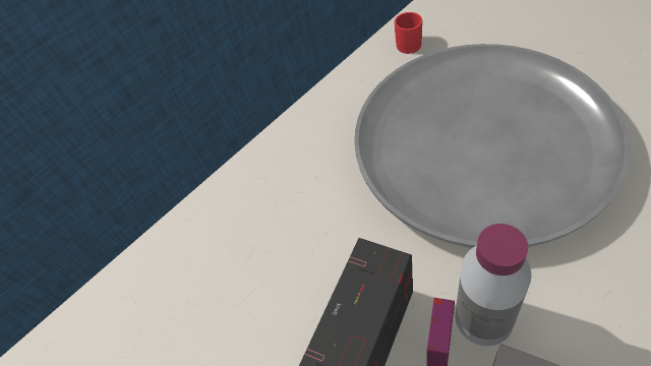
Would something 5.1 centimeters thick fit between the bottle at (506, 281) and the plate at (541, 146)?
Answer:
No.
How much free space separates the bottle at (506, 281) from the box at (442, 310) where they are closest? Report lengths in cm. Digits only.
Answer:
0.7
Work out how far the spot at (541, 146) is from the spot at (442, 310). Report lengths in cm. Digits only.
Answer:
22.4
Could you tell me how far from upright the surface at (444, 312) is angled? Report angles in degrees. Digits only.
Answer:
90
